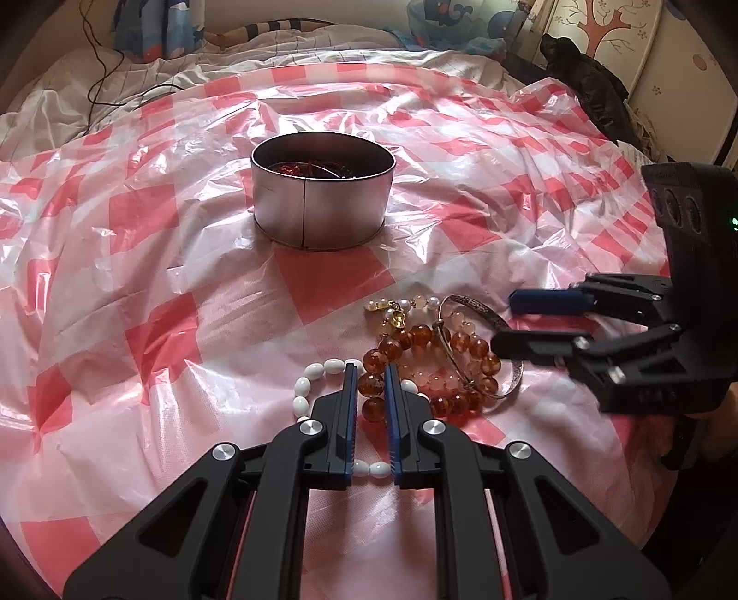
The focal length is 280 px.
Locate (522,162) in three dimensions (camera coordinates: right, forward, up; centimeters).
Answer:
(19.3, 28.3, 17.1)

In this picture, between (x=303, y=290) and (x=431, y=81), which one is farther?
(x=431, y=81)

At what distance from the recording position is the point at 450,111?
436mm

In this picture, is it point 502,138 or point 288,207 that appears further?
point 502,138

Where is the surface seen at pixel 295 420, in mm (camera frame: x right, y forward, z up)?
(-33, 119, -54)

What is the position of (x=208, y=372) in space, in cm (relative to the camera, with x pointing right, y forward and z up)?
(-7.6, 11.9, -3.4)

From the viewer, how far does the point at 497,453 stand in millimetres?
71

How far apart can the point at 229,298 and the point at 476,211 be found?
20.1cm

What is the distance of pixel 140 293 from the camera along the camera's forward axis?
131 millimetres

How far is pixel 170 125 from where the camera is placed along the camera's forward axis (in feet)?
0.80

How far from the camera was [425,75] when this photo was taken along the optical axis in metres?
0.44

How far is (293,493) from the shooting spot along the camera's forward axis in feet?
0.18

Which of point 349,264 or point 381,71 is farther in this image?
point 381,71

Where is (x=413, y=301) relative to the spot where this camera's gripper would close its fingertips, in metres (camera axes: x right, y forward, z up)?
(0.027, 0.031, 0.034)

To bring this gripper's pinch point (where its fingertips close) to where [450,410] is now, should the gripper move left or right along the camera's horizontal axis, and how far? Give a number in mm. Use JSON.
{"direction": "right", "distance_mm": 43}

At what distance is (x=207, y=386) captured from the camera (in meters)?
0.12

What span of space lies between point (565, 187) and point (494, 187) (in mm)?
177

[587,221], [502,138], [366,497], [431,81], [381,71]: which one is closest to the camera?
[366,497]

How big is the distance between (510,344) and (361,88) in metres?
0.42

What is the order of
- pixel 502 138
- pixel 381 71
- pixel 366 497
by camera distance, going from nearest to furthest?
pixel 366 497
pixel 502 138
pixel 381 71

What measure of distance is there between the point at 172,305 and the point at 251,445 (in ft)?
0.30

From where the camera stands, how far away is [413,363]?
0.486 feet

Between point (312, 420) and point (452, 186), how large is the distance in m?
0.22

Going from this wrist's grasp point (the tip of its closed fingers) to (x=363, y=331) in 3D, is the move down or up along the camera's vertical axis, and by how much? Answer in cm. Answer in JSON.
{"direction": "up", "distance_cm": 1.9}

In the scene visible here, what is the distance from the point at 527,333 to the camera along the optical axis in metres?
0.13

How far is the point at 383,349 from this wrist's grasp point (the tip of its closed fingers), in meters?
0.02

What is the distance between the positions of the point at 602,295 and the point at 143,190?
33.3 centimetres
